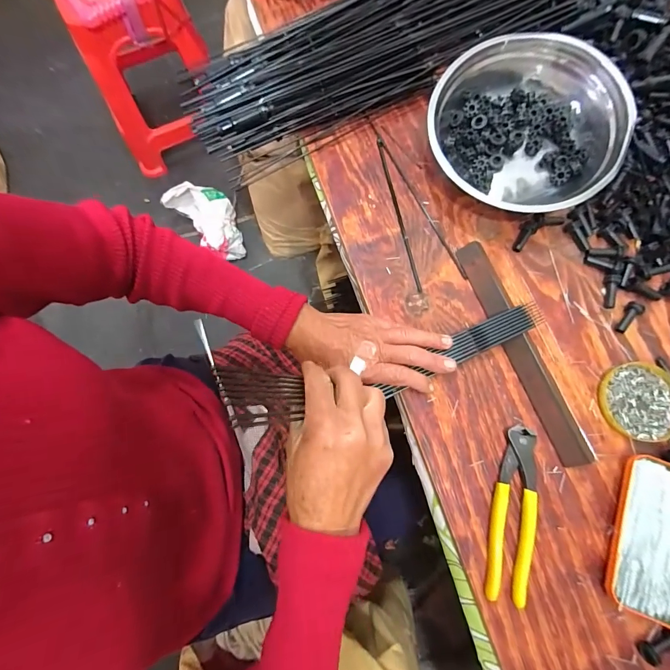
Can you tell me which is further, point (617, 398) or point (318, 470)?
point (617, 398)

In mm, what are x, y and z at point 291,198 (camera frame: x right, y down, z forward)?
(-118, -377, 1009)

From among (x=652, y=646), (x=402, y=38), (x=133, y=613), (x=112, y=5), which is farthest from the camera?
(x=112, y=5)

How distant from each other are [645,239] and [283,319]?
447mm

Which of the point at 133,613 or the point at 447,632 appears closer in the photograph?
the point at 133,613

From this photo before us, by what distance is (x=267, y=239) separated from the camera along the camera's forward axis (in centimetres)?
125.1

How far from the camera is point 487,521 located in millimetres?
376

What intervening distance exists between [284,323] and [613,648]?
17.48 inches

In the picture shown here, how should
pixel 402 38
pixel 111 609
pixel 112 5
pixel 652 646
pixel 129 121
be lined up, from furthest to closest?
pixel 129 121 > pixel 112 5 > pixel 402 38 > pixel 652 646 > pixel 111 609

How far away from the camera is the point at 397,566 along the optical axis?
3.467 feet

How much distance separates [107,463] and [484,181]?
1.624ft

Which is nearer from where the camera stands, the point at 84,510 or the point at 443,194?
the point at 84,510

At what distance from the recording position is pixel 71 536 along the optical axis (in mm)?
201

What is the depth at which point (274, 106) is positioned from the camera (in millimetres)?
466

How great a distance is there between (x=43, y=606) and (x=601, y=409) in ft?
1.616

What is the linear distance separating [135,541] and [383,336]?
0.912 feet

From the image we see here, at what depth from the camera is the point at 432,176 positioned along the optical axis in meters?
0.479

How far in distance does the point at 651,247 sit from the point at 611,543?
33.7cm

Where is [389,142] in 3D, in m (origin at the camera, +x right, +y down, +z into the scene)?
(0.073, -0.258, 0.492)

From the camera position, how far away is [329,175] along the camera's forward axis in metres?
0.487

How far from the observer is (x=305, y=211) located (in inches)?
40.67

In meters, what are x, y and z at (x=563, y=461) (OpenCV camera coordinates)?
(0.243, 0.134, 0.390)

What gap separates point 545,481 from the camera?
386 mm
